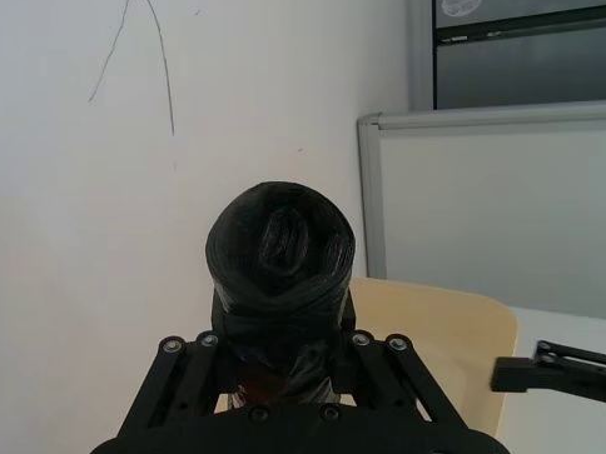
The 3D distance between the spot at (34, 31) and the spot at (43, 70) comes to 0.021 metres.
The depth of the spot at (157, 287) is 0.404 metres.
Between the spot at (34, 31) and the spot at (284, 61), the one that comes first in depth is the spot at (34, 31).
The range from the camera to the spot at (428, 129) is 0.749 metres.
